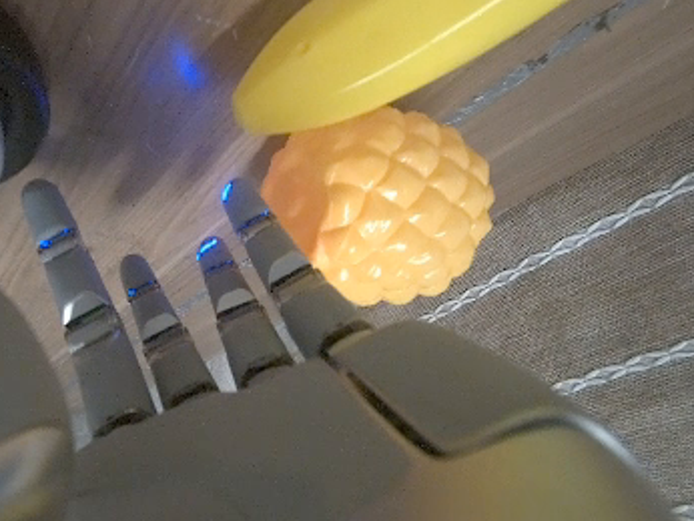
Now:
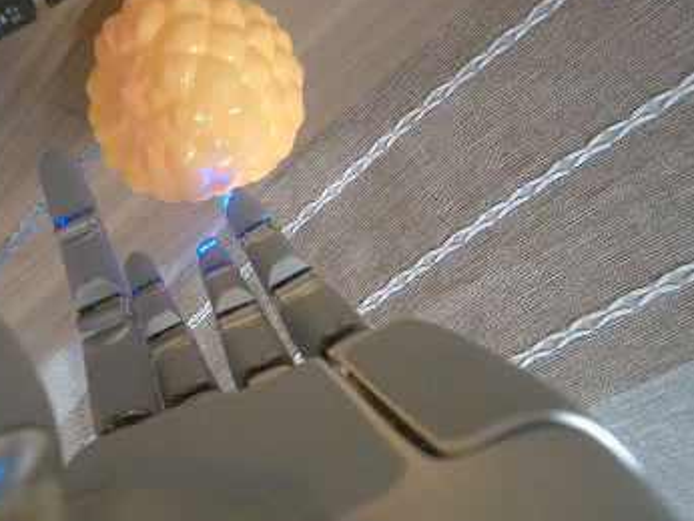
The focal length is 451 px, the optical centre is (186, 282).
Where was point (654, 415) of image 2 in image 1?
out of view
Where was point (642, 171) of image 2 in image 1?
out of view
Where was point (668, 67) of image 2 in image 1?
out of view
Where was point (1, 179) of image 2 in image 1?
hidden
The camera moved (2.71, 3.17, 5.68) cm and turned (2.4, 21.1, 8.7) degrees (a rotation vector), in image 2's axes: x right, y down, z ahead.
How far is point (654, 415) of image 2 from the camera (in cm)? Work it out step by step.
Same point in image 1: out of view, so can't triangulate
Depth by eye ≈ 34.2 cm
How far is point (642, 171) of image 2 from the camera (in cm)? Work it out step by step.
Same point in image 1: out of view, so can't triangulate
Depth by eye ≈ 33.3 cm
